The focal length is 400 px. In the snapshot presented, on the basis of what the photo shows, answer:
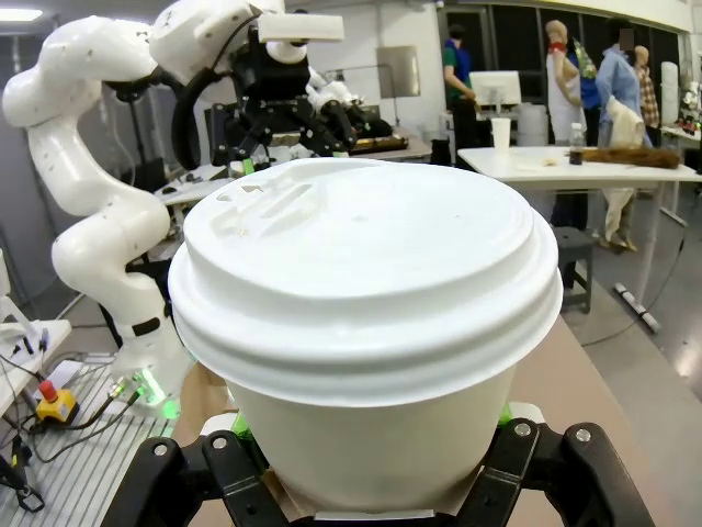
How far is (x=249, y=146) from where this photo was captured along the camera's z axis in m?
0.354

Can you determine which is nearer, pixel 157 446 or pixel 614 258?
pixel 157 446

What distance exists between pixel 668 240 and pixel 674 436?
2222 millimetres

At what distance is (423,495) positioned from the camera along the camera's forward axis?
86 mm

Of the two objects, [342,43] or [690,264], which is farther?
[342,43]

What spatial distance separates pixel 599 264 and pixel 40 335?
307.4 centimetres

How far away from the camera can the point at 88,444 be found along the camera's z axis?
0.642 metres

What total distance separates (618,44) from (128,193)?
295.3cm

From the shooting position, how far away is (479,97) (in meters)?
4.259

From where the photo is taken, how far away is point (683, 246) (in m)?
2.483

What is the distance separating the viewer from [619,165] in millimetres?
1486

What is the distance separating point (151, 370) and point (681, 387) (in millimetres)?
2085

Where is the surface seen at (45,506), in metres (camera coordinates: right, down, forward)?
(-0.576, 0.441, 0.491)

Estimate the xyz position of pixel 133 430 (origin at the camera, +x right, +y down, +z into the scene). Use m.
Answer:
(-0.437, 0.317, 0.676)

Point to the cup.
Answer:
(362, 318)

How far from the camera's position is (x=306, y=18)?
0.985 ft

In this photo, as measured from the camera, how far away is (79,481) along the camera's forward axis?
0.555 metres

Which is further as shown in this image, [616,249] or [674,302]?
[616,249]
